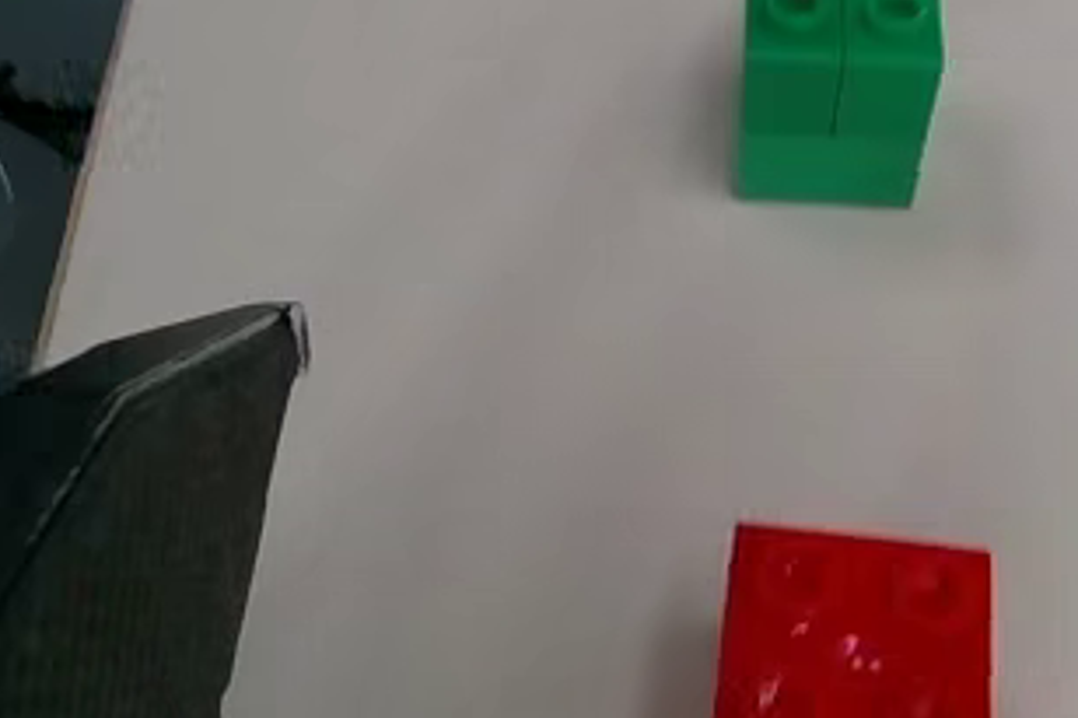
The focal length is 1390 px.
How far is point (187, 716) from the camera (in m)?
0.079
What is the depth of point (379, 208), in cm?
23.2
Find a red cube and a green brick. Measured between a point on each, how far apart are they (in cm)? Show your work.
Red cube: at (852, 656), depth ≈ 15.2 cm
Green brick: at (890, 68), depth ≈ 20.3 cm
Offset across the image ≈ 7.1 cm
Depth offset = 20.3 - 15.2 = 5.1 cm
Straight-line distance = √(offset across the image² + depth offset²) = √(7.1² + 5.1²) = 8.7 cm
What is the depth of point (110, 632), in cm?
6.9
